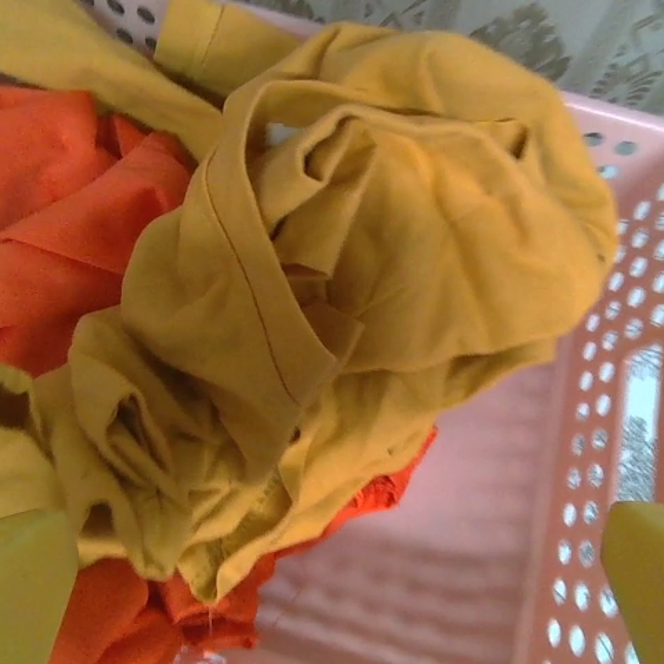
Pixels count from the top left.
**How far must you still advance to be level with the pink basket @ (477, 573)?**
9.3 centimeters

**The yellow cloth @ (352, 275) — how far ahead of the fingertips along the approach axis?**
8.8 centimeters

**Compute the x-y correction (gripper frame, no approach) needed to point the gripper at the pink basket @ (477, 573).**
6.3 centimeters to the right and 12.1 centimeters down

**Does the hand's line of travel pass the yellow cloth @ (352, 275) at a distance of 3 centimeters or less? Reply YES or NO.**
YES

